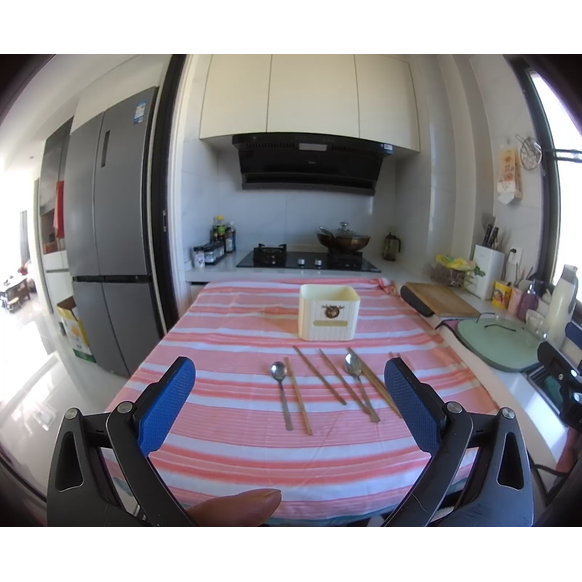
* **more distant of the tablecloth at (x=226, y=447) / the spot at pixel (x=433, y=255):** the spot at pixel (x=433, y=255)
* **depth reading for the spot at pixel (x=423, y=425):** 64 mm
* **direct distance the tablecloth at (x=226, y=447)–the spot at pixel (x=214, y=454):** 24 mm
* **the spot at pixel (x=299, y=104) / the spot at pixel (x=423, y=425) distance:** 1347 mm
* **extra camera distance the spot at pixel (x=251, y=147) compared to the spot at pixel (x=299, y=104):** 192 mm
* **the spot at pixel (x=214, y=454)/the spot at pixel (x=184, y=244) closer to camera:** the spot at pixel (x=214, y=454)
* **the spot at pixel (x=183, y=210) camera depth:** 948 mm
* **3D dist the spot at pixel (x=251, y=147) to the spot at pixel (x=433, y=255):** 1189 mm
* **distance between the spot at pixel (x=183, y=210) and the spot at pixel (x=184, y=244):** 168 mm
